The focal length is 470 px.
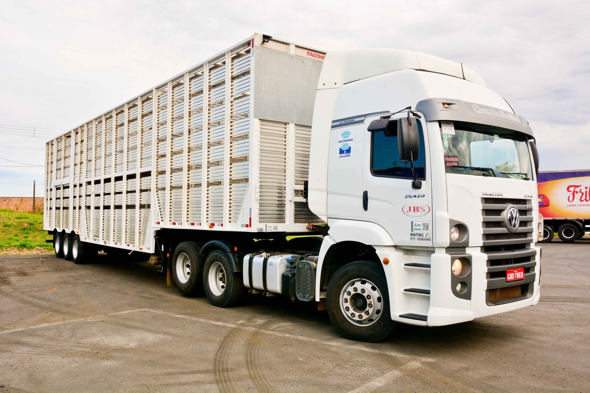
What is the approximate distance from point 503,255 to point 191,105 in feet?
19.7

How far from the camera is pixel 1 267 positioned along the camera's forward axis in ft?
45.3

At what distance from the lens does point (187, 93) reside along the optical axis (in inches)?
347

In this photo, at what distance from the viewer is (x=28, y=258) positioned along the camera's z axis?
16234mm

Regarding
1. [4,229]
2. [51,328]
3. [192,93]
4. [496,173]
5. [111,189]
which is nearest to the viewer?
[496,173]

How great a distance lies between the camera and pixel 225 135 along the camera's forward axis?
7.66 m

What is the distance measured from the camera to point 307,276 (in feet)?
20.7

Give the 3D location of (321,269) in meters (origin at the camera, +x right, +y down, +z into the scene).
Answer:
(0.34, 0.95, 6.06)

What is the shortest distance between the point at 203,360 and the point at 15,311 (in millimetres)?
4471

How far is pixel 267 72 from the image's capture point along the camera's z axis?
7.14 m

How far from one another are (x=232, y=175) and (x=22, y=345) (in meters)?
3.68

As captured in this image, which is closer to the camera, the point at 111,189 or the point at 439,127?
the point at 439,127

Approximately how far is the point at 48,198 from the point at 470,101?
16313 mm

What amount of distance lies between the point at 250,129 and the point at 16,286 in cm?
700

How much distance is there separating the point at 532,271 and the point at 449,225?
1.60 m

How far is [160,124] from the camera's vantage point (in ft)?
31.9

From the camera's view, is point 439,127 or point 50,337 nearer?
point 439,127

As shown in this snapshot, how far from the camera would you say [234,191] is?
24.7 ft

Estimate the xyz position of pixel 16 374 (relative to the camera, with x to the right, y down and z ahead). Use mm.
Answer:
(-2732, 1748, 4574)

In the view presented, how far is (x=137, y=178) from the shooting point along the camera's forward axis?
34.4ft

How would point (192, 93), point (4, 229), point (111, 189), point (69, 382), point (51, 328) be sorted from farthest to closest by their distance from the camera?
point (4, 229) → point (111, 189) → point (192, 93) → point (51, 328) → point (69, 382)

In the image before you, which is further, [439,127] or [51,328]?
[51,328]

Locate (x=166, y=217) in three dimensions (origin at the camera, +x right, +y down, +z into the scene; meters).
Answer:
(-2.57, 0.42, 9.32)
